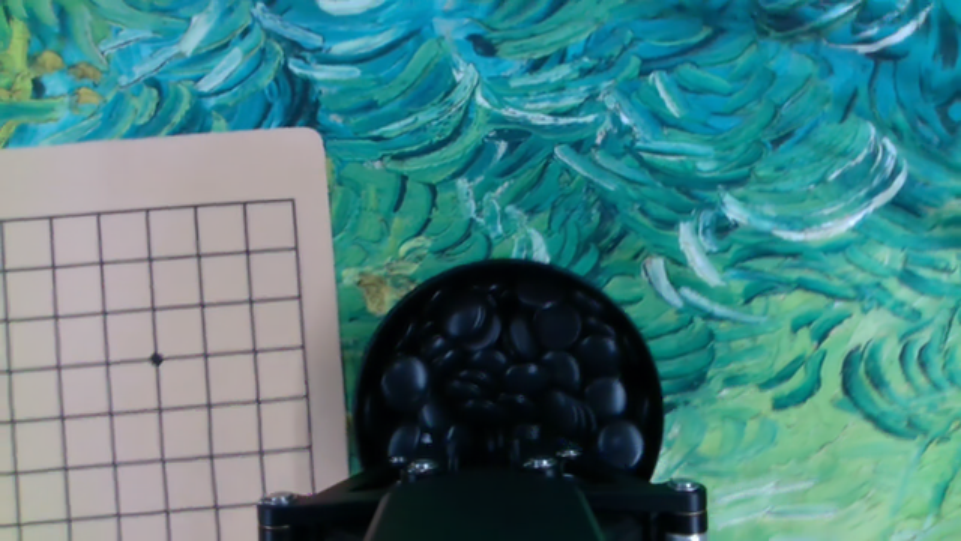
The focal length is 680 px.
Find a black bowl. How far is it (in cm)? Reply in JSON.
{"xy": [508, 355], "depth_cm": 29.4}
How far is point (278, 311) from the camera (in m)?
0.326
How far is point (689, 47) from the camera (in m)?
0.339
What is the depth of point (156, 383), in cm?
32.2
